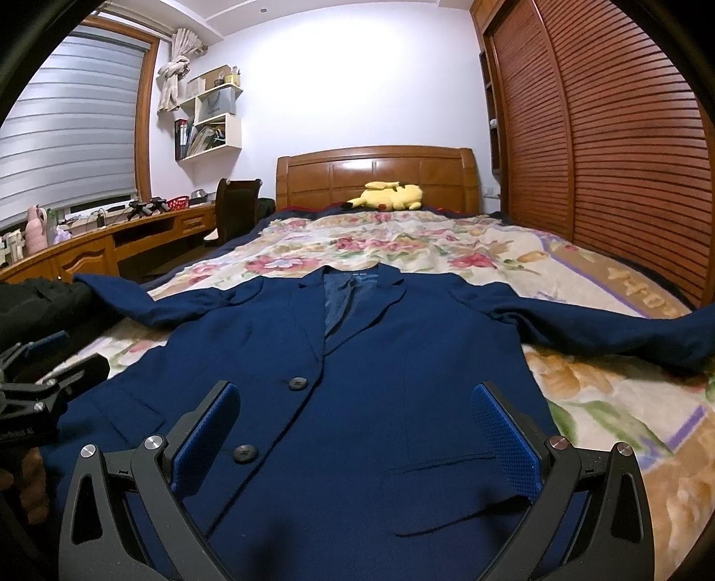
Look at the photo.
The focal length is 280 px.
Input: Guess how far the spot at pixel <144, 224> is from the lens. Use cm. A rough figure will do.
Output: around 115 cm
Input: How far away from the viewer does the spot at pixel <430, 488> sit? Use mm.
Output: around 125 mm
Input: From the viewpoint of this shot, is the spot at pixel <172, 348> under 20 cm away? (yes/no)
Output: no
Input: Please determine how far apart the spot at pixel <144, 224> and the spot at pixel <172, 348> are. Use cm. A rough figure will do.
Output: around 132 cm
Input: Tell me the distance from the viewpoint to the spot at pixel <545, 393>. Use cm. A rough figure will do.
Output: around 20 cm
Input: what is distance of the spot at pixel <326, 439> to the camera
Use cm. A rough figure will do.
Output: around 17 cm
